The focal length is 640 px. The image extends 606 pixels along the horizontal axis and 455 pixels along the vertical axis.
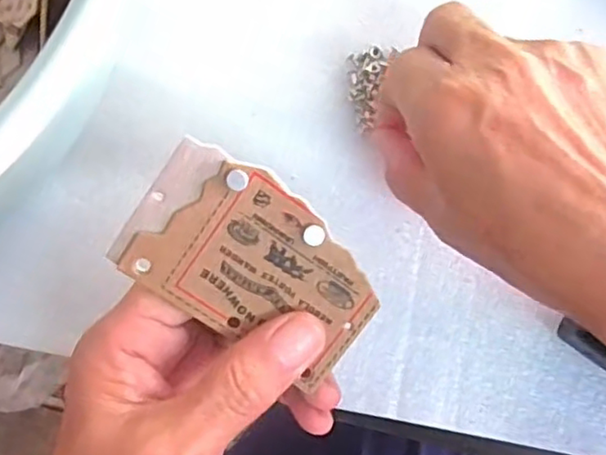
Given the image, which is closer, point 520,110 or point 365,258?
point 520,110

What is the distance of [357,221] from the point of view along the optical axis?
0.28 m

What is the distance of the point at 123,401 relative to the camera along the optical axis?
208 millimetres

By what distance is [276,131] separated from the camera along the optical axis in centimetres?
29.8

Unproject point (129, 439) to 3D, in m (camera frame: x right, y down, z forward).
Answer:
(-0.053, 0.066, 0.201)

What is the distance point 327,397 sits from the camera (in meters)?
0.23

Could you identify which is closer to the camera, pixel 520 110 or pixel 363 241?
pixel 520 110

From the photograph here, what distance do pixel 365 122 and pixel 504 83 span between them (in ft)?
0.31

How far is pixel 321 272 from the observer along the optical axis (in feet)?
0.70

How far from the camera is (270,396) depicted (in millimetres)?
208

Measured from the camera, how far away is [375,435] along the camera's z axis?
41.0 cm

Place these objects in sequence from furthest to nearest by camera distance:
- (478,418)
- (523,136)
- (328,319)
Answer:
(478,418), (328,319), (523,136)

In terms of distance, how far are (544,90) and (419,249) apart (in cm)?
9.6

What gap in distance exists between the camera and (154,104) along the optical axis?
28.9 centimetres

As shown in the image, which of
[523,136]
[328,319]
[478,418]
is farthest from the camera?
[478,418]

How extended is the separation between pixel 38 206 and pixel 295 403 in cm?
14.2

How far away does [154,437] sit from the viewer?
0.20 m

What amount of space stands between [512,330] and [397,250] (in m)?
0.06

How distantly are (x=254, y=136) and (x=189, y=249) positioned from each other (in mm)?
97

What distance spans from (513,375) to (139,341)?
0.492 feet

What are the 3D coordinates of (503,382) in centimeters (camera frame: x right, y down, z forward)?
(8.3, 6.4, 26.0)

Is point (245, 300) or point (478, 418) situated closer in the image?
point (245, 300)

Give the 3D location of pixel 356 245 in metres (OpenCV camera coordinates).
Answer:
(0.023, 0.008, 0.279)
